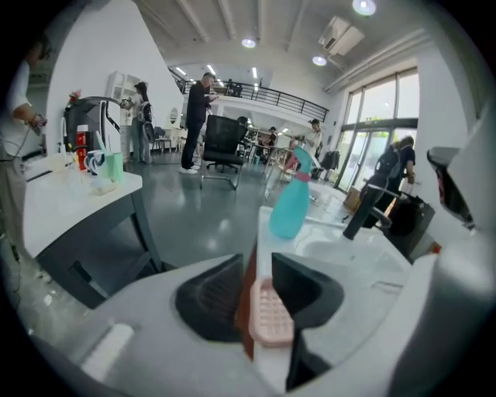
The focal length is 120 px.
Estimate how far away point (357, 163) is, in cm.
300.6
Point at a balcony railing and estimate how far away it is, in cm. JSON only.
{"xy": [236, 90], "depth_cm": 428.6}
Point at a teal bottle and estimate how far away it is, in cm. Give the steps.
Pixel: (290, 210)
Endpoints: (283, 190), (308, 199)
Span in pixels = √((308 - 283)² + (199 - 190)²) = 27 px
Real span ≈ 5.6 cm
Distance from the camera = focal length × real span / span in pixels = 120 × 5.6 / 27 = 24.9 cm
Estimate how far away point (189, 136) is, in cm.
155.1
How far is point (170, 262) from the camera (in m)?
0.547
